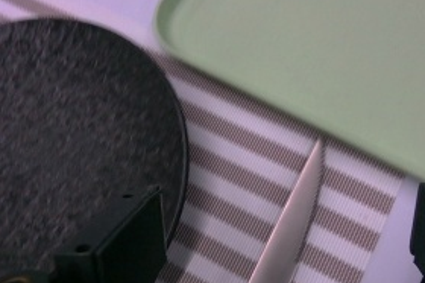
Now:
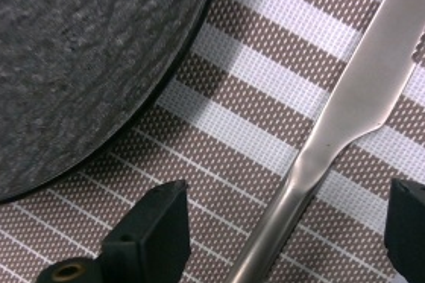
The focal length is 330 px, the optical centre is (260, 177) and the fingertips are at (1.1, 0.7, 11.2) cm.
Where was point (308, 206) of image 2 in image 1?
out of view
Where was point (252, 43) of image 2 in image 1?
[200, 251]
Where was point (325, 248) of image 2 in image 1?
out of view
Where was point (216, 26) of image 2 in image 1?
[178, 242]
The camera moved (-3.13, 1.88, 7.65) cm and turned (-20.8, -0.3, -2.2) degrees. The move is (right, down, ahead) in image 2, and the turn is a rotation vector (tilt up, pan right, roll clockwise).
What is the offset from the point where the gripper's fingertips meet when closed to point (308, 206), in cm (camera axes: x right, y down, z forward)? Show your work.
Match in image 1: out of view, so can't triangulate
Depth by eye ~ 12.1 cm
Right of the camera = (x - centre x) * depth / focal length = (308 - 260) * 12.1 / 330 = 1.8 cm
Down from the camera = (y - centre y) * depth / focal length = (206 - 177) * 12.1 / 330 = 1.1 cm
Offset = (right, down, depth) - fingertips = (1.8, 1.1, 12.1) - (1.1, 0.7, 11.2) = (0.7, 0.4, 0.9) cm
If I closed now, would that point be between the fingertips? maybe
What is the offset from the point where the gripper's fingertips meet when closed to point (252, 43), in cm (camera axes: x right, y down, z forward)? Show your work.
Match in image 1: (200, 251)
Lens distortion: small
Corrected for the turn = (200, 251) rotated by (20.8, 0.3, 2.2) degrees = (202, 127)
Shift in y = 127 - 43 = 84 px
Pixels from centre = 127 - 177 = -50 px
Depth = (focal length * move down - pixels from centre * move ahead) / shift = (330 * 1.88 - (-50) * 7.65) / 84 = (620.4 - (-382.5)) / 84 = 1002.9 / 84 = 11.9 cm
Right of the camera = (x - centre x) * depth / focal length = (252 - 260) * 11.9 / 330 = -0.3 cm
Down from the camera = (y - centre y) * depth / focal length = (43 - 177) * 11.9 / 330 = -4.8 cm
Offset = (right, down, depth) - fingertips = (-0.3, -4.8, 11.9) - (1.1, 0.7, 11.2) = (-1.4, -5.5, 0.7) cm
If I closed now, would that point be between the fingertips? no
